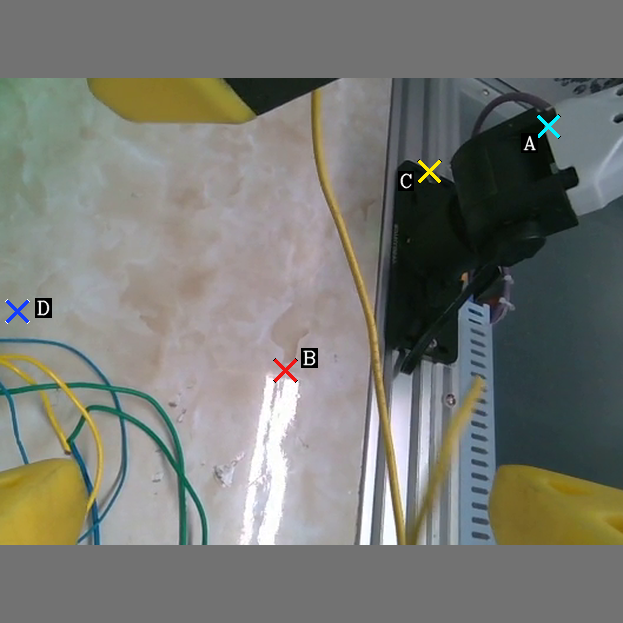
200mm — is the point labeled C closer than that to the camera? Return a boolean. False
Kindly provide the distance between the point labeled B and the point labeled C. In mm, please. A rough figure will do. 269mm.
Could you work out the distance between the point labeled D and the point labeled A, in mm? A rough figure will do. 350mm.
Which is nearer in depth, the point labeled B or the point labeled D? The point labeled D.
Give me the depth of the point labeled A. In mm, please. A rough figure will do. 304mm.
